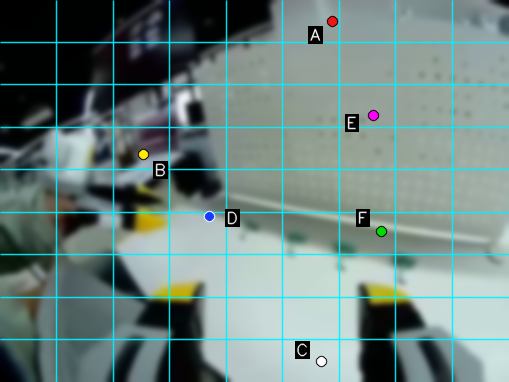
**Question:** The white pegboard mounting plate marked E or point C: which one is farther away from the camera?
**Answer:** white pegboard mounting plate marked E

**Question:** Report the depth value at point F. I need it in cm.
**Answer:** 32.7

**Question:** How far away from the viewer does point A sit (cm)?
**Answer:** 185.7

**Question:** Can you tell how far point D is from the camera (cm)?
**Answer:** 52.4

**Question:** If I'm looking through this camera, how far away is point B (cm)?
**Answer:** 87.2

